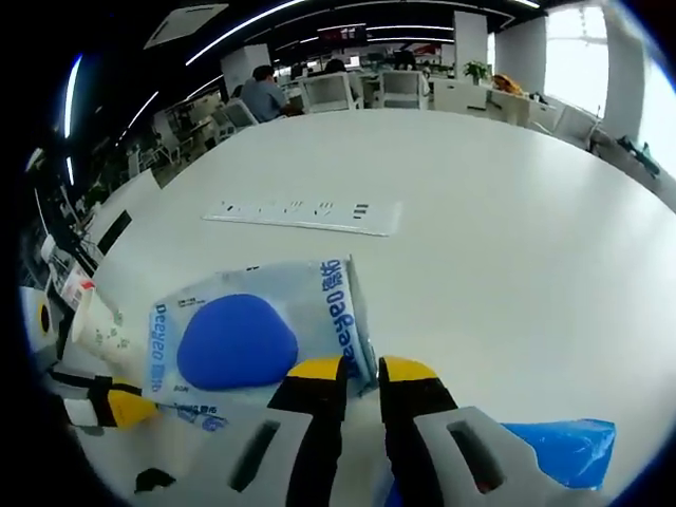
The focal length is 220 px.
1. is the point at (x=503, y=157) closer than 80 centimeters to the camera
yep
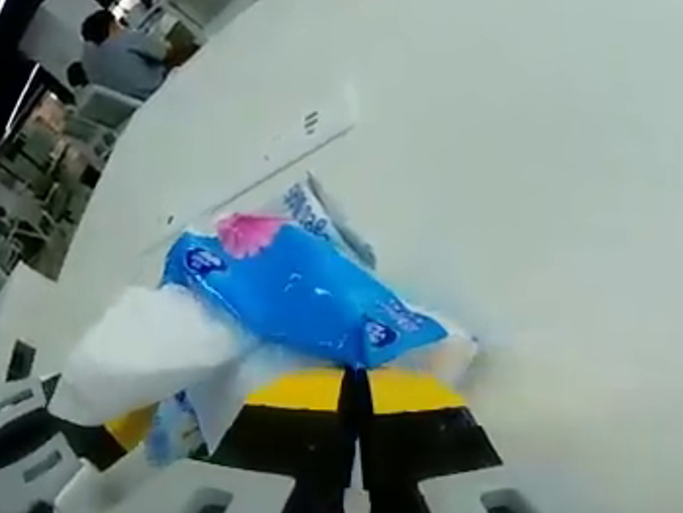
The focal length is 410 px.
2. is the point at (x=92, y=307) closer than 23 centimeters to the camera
nope
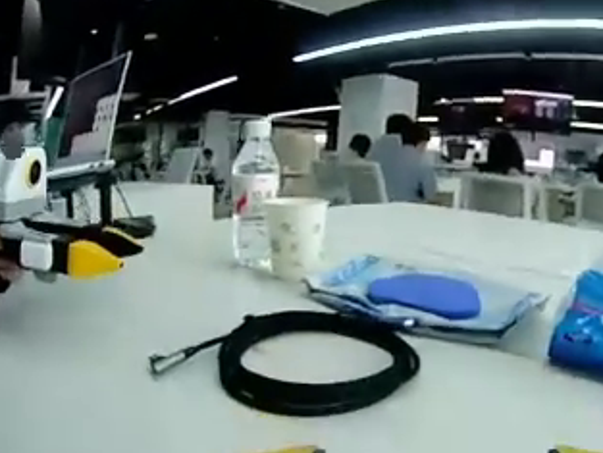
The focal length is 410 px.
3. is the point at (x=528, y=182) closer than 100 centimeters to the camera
nope
